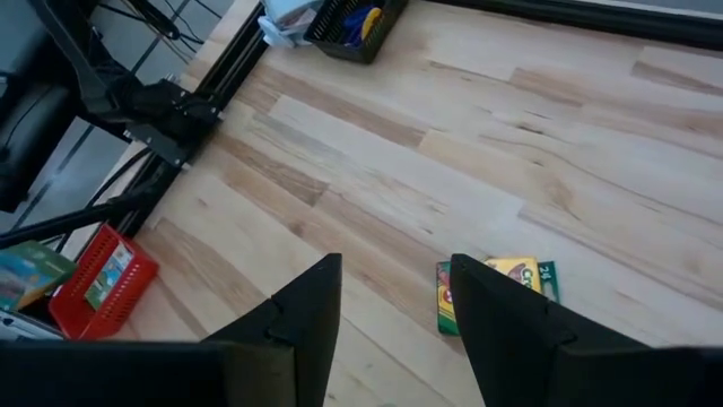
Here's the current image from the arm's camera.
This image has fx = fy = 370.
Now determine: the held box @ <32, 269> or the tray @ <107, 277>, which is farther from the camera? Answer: The tray
